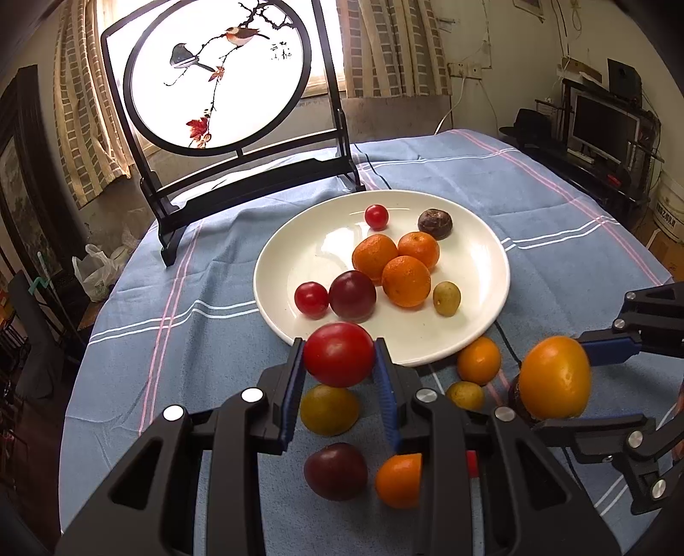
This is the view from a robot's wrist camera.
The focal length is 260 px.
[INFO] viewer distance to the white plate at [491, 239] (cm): 24.2
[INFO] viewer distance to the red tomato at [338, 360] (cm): 10.2
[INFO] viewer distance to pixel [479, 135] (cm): 57.3
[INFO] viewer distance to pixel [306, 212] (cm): 32.8
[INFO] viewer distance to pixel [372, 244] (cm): 23.9
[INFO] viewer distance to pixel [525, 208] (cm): 32.6
